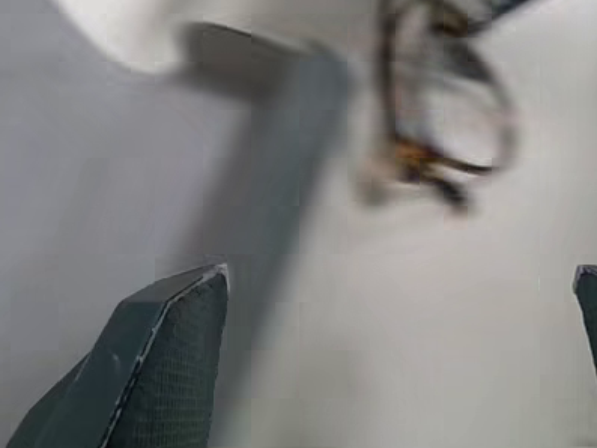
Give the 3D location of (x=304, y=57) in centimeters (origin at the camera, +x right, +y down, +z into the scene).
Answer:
(0.2, -5.1, 18.2)

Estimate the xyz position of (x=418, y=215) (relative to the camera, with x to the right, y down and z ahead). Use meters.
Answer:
(0.038, -0.003, 0.186)

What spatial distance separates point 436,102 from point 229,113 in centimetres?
7.4

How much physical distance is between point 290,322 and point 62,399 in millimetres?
103

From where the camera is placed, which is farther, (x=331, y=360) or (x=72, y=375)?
(x=331, y=360)

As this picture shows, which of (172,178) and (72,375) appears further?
(172,178)

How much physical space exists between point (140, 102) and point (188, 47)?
0.087ft

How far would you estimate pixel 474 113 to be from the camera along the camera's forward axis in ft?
0.69

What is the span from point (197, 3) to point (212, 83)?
0.05 metres

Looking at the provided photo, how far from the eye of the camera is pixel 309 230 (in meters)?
0.18

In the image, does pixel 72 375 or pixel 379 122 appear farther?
pixel 379 122

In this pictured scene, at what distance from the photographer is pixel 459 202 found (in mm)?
189

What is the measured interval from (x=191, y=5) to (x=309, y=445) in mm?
179

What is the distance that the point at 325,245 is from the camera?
0.18 m

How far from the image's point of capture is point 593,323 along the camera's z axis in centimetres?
9.5

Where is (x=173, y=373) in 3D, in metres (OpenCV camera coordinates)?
(-0.016, 0.019, 0.077)

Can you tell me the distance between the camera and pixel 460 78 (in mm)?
219

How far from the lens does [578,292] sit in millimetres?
100

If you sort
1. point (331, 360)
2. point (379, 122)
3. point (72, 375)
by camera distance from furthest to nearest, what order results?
1. point (379, 122)
2. point (331, 360)
3. point (72, 375)

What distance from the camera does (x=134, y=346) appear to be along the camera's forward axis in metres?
0.07

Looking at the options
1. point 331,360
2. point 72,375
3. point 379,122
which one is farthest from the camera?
point 379,122

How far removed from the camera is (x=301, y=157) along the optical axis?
0.18 meters
